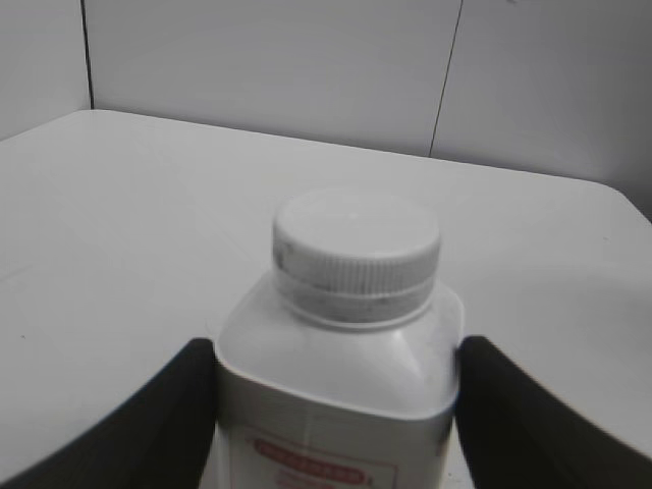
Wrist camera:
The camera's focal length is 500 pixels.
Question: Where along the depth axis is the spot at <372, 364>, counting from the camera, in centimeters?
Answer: 9.4 cm

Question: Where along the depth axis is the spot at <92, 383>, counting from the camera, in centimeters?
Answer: 25.1 cm

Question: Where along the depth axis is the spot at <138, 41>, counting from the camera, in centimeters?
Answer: 55.5 cm

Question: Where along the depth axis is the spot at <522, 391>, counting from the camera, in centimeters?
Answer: 9.1 cm

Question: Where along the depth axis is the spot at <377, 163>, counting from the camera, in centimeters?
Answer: 53.8 cm

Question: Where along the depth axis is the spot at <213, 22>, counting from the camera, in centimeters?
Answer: 53.2 cm

